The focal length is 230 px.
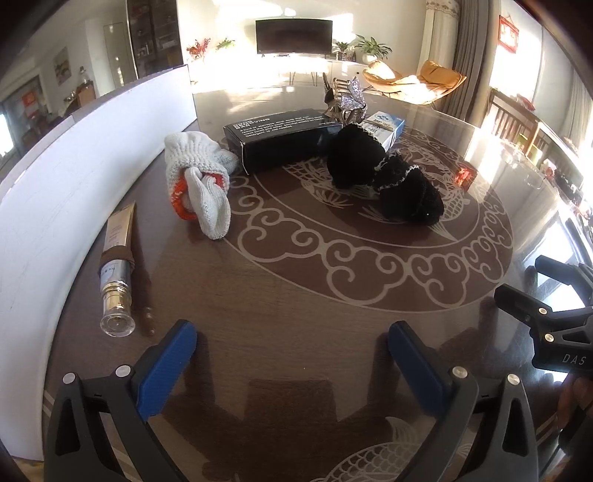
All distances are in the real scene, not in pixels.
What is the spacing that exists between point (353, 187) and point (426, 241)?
0.070 metres

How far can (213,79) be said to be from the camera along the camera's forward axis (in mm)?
2068

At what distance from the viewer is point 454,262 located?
127mm

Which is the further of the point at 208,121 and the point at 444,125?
the point at 444,125

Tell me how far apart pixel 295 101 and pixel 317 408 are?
39.0 centimetres

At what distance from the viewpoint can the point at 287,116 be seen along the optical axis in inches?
7.27

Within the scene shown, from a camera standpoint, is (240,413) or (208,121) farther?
(208,121)

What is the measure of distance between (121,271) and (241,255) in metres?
0.074

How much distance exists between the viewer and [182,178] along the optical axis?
127mm

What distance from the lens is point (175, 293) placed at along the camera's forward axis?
0.383 ft

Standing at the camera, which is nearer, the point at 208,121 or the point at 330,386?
the point at 330,386

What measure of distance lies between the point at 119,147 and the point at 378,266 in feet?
0.822

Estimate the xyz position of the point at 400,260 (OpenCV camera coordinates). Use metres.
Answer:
(0.068, 0.003, 0.129)

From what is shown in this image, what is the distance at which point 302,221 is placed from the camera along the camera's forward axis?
14.6cm

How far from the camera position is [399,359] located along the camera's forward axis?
8.5cm

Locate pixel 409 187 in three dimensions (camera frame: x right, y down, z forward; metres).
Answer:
(0.073, -0.042, 0.120)

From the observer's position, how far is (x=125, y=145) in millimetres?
167

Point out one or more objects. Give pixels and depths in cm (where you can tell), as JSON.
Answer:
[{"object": "cosmetic tube", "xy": [117, 274], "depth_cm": 10.0}, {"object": "black box", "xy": [282, 139], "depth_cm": 16.4}, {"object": "white-walled sorting box", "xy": [48, 193]}, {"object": "glittery hair clip", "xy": [347, 98], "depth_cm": 19.1}]
